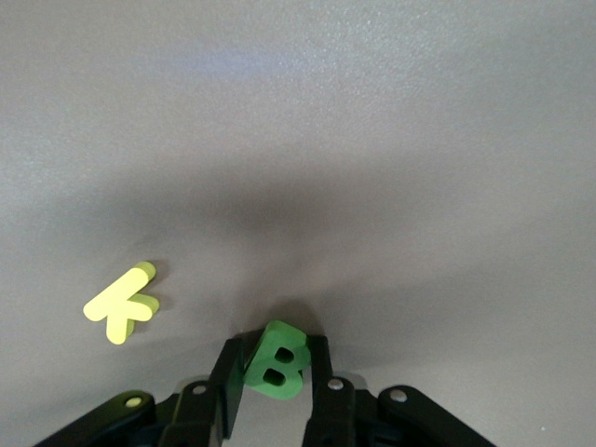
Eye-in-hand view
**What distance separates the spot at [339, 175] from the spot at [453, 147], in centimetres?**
4.5cm

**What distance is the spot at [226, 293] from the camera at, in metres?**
0.156m

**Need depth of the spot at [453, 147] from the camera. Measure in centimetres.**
13.8cm

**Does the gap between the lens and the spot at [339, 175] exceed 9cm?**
yes

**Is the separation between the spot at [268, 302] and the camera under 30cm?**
yes

